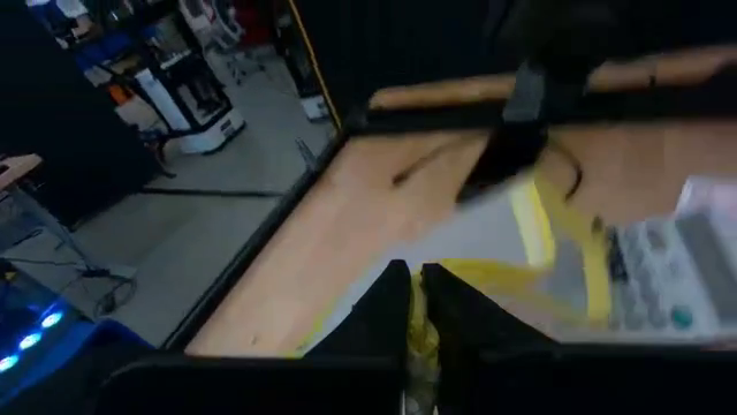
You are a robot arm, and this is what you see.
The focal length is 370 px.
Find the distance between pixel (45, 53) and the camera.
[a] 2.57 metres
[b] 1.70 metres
[a]
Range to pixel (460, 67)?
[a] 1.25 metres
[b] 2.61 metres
[a]
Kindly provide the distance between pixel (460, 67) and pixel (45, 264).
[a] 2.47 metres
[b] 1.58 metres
[a]
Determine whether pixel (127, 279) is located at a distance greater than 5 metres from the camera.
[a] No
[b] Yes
[a]
